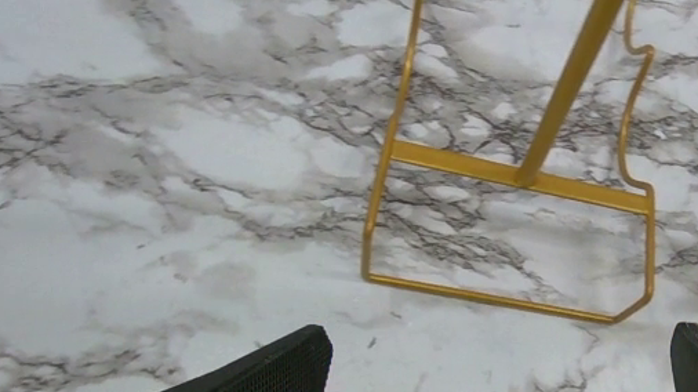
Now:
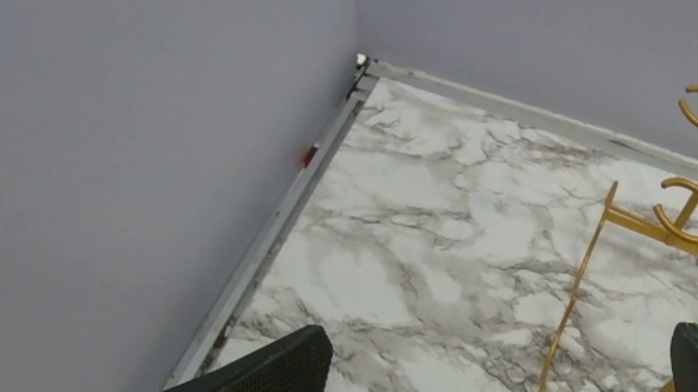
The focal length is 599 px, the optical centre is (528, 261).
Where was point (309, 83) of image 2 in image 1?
out of view
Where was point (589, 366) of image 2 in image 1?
[469, 94]
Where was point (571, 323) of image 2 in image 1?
[430, 39]
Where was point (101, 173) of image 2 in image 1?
out of view
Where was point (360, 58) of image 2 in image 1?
out of view
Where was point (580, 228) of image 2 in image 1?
out of view
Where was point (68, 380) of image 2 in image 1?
out of view
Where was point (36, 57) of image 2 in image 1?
out of view
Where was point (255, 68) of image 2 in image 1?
out of view
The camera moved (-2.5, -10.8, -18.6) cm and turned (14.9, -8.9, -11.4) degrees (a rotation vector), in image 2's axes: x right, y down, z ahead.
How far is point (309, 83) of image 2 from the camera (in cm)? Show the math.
Match in image 1: out of view, so can't triangulate
Depth by eye ≈ 65.1 cm
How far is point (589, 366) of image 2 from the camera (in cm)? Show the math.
Match in image 1: (469, 94)
Lens distortion: small
With the camera's turn undone = (469, 94) rotated by (-14.9, 8.9, 11.4) degrees = (580, 254)
Parallax in y = 254 - 366 = -112 px
Pixels from centre = 254 - 261 = -7 px
Depth = (focal length × move down - pixels from centre × move ahead) / parallax = (599 × (-10.8) - (-7) × (-18.6)) / (-112) = (-6469.2 - 130.2) / (-112) = -6599.4 / (-112) = 58.9 cm
